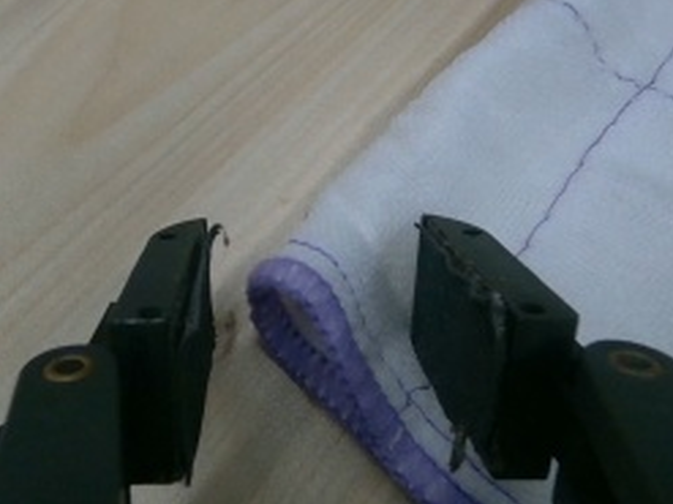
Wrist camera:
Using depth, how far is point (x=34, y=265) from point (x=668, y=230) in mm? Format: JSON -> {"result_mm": 128}
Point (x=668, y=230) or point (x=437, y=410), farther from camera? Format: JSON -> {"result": "point (x=668, y=230)"}
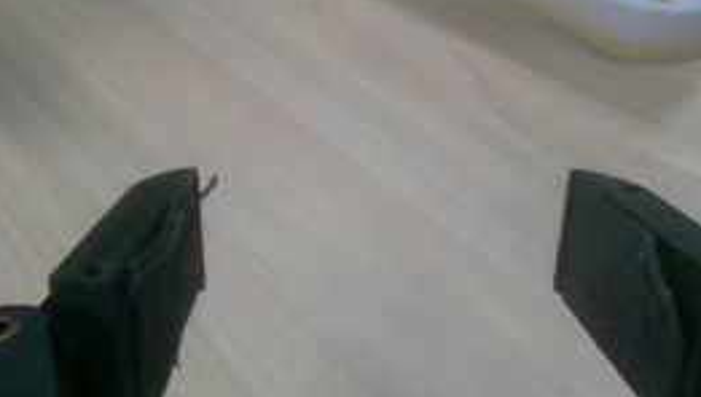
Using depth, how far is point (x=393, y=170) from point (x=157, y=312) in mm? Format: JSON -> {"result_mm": 150}
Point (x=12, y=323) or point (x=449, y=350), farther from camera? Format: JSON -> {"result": "point (x=449, y=350)"}
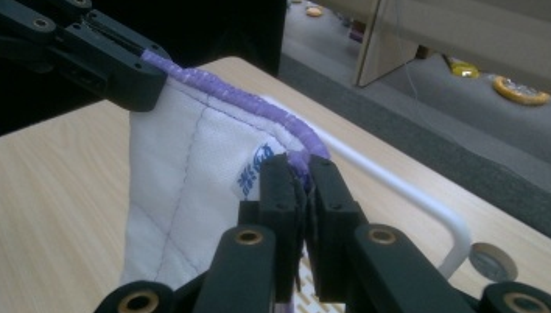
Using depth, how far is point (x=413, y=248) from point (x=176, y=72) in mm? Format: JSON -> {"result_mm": 107}
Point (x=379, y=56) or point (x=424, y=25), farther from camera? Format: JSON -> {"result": "point (x=379, y=56)"}
